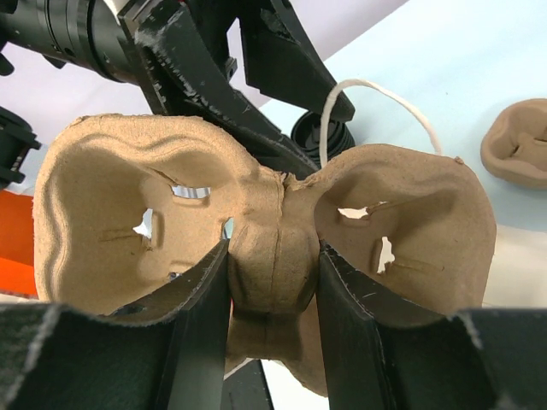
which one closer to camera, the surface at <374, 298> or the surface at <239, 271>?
The surface at <374, 298>.
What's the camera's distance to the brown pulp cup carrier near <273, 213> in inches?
About 4.9 inches.
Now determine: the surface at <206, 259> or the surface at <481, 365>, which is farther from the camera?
The surface at <206, 259>.
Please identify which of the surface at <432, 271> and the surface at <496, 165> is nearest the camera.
The surface at <432, 271>.
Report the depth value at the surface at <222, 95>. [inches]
About 5.8 inches.
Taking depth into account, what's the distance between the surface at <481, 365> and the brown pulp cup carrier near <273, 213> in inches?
About 3.8 inches.
